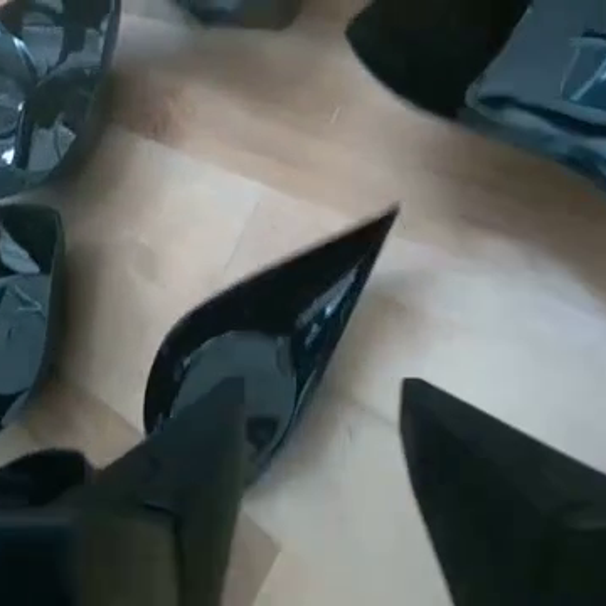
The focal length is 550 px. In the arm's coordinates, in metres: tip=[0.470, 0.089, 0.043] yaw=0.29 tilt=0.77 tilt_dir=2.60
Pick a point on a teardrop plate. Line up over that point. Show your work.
Teardrop plate: at (255, 345)
Where the gripper would land: (386, 397)
Offset right in the image ≈ -0.023 m
Offset up in the image ≈ 0.012 m
Image right, in the arm's axes = (cos(yaw), sin(yaw)) = (cos(0.29), sin(0.29)) = (0.958, 0.286)
Image up, in the arm's axes = (-sin(yaw), cos(yaw)) = (-0.286, 0.958)
Move = offset right · image right + offset up · image up = -0.023 · (0.958, 0.286) + 0.012 · (-0.286, 0.958) = (-0.025, 0.005) m
Target = tip + move = (0.470, 0.089) + (-0.025, 0.005) = (0.445, 0.094) m
Length of the move = √((-0.025)² + 0.005²) = 0.025 m
Lined up already (within 0.02 m)? 0.025 ≥ 0.02, so no
